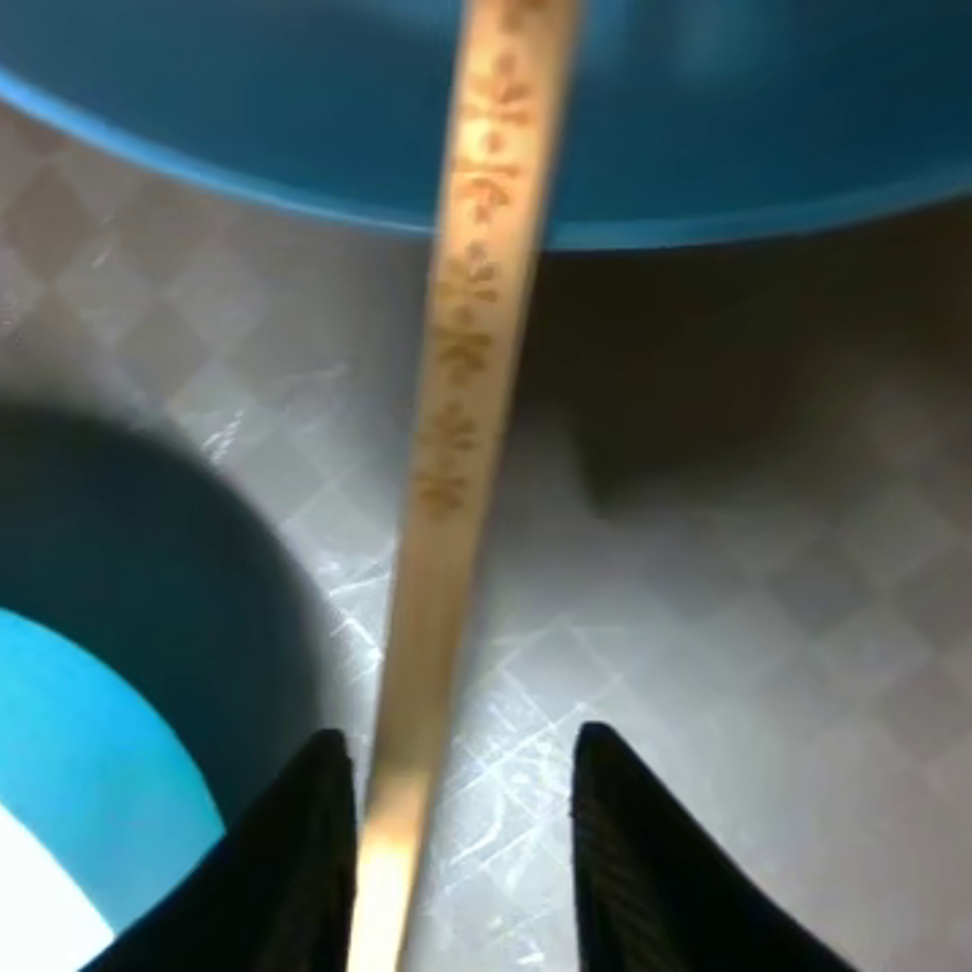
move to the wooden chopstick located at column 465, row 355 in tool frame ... right: 0.2 cm, up: 5.2 cm, back: 0.6 cm
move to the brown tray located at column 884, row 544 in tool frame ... right: 6.1 cm, up: 1.3 cm, forward: 3.5 cm
